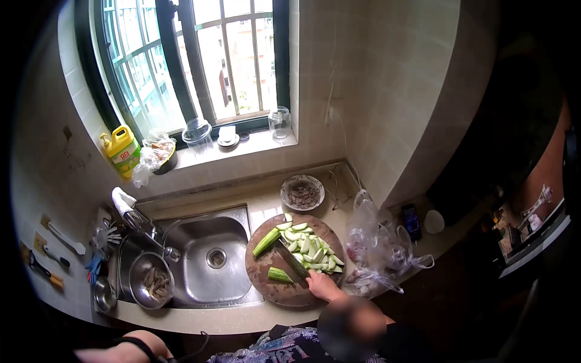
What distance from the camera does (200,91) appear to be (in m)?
0.601

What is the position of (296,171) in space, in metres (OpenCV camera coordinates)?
(0.007, -0.003, 0.815)

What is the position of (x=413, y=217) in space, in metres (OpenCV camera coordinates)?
(0.520, 0.195, 0.672)

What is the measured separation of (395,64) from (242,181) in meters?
0.719

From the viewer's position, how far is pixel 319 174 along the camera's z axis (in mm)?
816

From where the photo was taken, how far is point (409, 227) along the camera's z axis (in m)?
0.637

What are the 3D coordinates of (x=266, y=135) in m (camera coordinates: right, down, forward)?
(-0.115, -0.150, 0.741)

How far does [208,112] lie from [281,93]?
300 millimetres

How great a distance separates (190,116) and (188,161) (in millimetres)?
180

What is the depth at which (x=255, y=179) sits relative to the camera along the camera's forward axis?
787mm

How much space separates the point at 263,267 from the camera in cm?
55.8

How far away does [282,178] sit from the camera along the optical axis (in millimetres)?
807

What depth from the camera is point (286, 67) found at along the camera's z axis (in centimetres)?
58.4

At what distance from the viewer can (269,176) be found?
0.794m

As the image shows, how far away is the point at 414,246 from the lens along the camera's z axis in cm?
61.5

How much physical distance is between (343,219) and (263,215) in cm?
99.6

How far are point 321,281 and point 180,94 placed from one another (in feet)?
2.522

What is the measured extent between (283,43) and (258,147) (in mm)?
396

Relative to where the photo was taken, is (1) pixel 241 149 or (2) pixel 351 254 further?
(1) pixel 241 149
